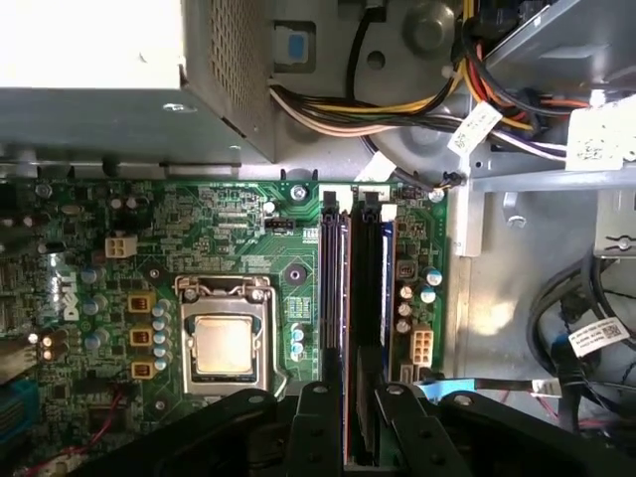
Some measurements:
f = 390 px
Question: i need the depth for point (566, 254)
[A] 147 millimeters
[B] 94 millimeters
[C] 229 millimeters
Answer: C

Question: how far away is the motherboard near (220, 220) from the camera in this shot
[A] 1953 millimeters
[B] 436 millimeters
[C] 923 millimeters
[D] 206 millimeters
Answer: D

Question: What's the distance to the processor socket near (224, 343) from the camera position?
[A] 135 millimeters
[B] 209 millimeters
[C] 87 millimeters
[D] 324 millimeters
Answer: B

Question: How far is point (221, 219) from where the picture was taken?
[A] 304 millimeters
[B] 448 millimeters
[C] 206 millimeters
Answer: C

Question: Compared with point (424, 124), is point (455, 365) closer to the camera?
[A] Yes
[B] No
Answer: B

Question: Quick one: depth of point (292, 307)?
[A] 111 millimeters
[B] 212 millimeters
Answer: B

